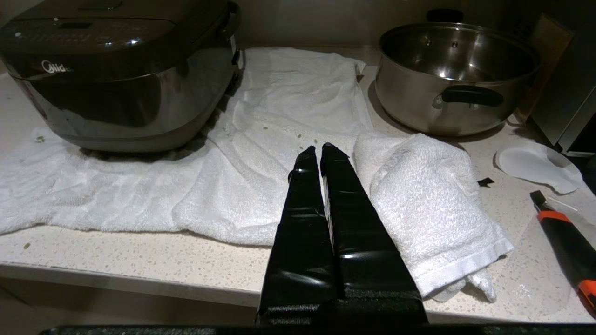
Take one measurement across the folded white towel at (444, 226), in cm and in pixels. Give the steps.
Actual span: about 20.4 cm
Opposite edges: (399, 138), (476, 287)
Span in the image = sqrt((476 - 399)^2 + (287 - 138)^2) = 168 px
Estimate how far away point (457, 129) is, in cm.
48.3
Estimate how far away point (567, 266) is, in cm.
33.1
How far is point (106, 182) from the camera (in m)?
0.431
